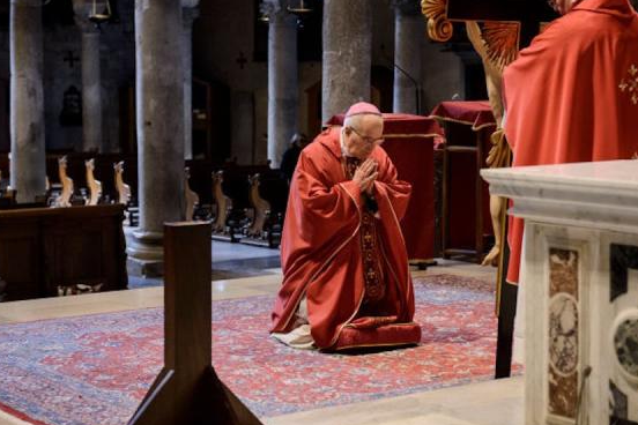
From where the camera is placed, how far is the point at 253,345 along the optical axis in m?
7.09

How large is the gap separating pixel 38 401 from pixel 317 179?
2.01 m

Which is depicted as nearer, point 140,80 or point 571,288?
point 571,288

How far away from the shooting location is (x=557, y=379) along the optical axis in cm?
355

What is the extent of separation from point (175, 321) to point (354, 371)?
2497 mm

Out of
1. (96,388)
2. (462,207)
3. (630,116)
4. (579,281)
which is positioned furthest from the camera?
(462,207)

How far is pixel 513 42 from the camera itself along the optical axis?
570cm

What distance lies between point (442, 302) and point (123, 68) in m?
20.8

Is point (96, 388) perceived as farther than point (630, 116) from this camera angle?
Yes

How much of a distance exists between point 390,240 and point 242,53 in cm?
1950

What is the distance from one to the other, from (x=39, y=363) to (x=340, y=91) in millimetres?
5733

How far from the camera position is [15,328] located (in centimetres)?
763

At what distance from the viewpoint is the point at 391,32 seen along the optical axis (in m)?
22.9

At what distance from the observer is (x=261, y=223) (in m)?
16.4

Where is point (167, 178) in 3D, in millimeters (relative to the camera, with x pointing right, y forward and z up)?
(-1580, 13404, 354)

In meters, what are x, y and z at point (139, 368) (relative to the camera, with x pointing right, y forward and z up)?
(-0.91, 6.53, -0.79)

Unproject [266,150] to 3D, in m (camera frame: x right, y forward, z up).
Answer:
(-1.07, 26.19, 1.25)

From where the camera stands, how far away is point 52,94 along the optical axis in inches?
1100

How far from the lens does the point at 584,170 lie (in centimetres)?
360

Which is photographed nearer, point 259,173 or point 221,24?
point 259,173

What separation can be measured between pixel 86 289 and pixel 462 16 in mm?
6024

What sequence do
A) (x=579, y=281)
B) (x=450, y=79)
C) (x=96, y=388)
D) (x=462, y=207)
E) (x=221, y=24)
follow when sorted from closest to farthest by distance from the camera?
(x=579, y=281), (x=96, y=388), (x=462, y=207), (x=450, y=79), (x=221, y=24)

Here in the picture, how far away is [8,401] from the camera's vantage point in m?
5.81
